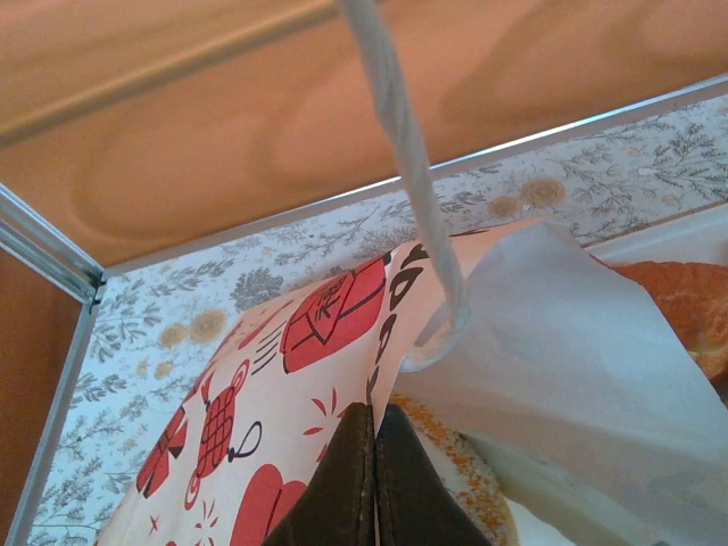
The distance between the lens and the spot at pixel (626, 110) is 46.8 centimetres.
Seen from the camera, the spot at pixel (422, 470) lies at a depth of 6.5 centimetres.
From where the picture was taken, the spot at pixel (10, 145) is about 44.0 centimetres away.
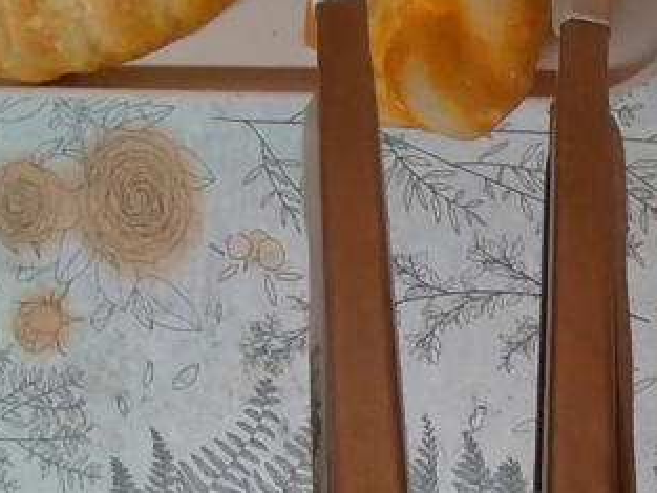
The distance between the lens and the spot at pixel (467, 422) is 23.1 centimetres.
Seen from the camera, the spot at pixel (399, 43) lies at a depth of 16.3 centimetres.
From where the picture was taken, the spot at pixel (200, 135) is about 25.5 centimetres away.
